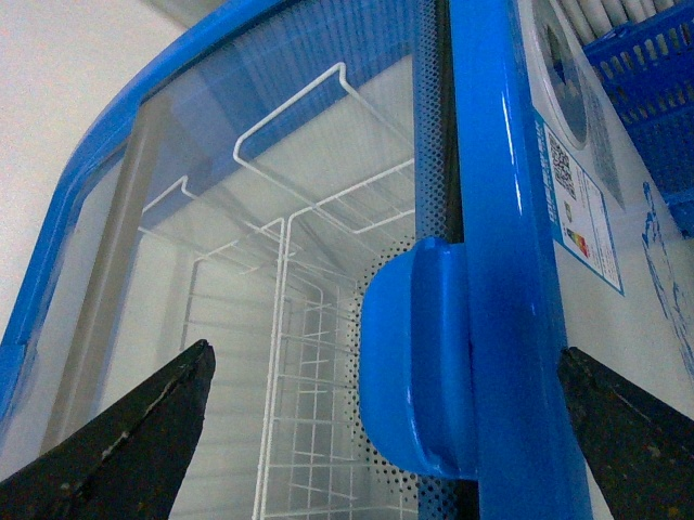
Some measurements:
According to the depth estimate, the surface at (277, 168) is 41.2 cm from the camera.
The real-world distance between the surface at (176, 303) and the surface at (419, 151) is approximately 47.9 cm.
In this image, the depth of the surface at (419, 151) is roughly 19.3 cm.
